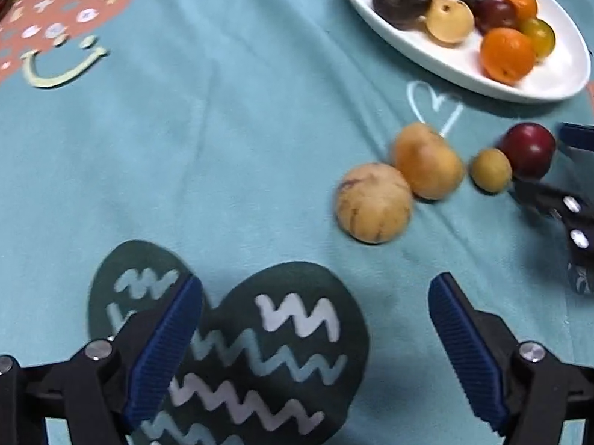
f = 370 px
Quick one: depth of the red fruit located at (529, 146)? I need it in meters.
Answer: The depth is 0.207m.
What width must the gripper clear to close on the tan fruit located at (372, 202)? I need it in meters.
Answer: Around 0.039m, I'd say.
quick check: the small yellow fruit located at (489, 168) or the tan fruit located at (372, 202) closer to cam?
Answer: Should be the tan fruit.
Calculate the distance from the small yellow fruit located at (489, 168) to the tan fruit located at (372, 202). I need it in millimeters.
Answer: Just about 87mm.
